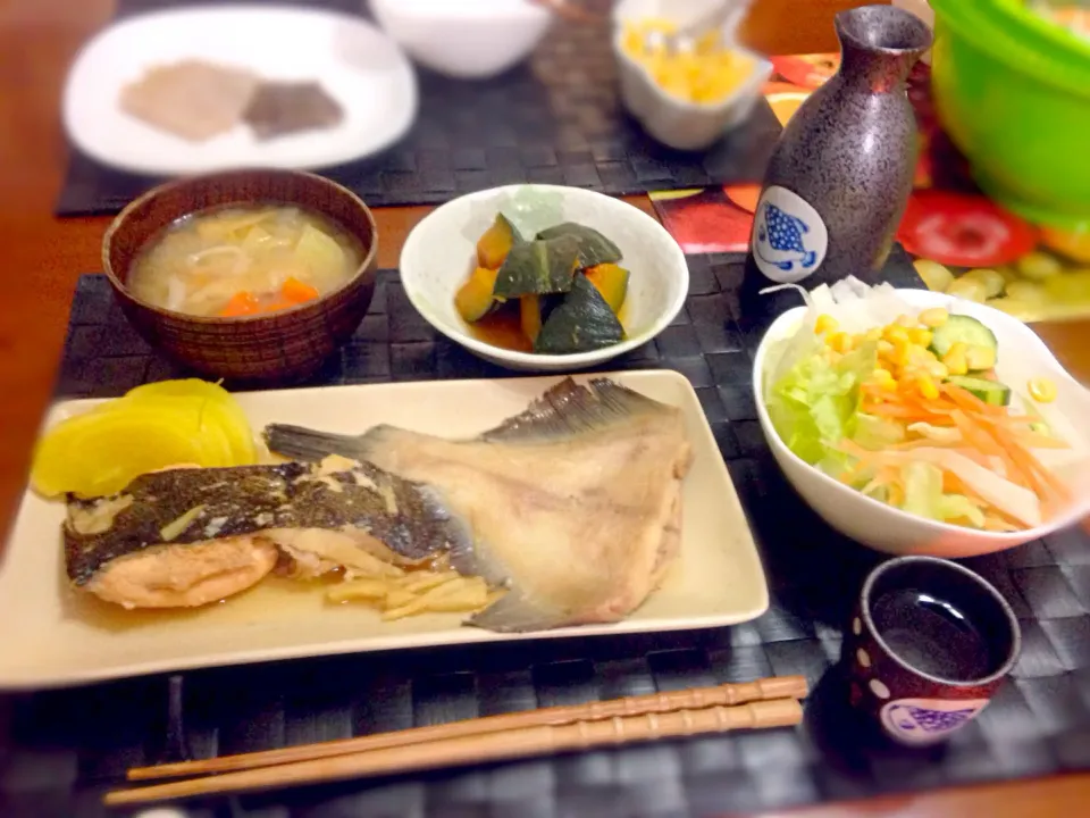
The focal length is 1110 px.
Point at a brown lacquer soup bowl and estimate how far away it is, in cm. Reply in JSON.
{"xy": [245, 333], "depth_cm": 41.2}
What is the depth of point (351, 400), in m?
0.44
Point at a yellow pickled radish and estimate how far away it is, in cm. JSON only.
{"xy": [142, 440], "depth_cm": 39.7}
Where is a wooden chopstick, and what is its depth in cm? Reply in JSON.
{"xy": [478, 750], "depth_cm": 34.3}
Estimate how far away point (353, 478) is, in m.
0.39
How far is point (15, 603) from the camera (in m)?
0.37
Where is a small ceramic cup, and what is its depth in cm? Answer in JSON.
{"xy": [927, 648], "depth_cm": 35.3}
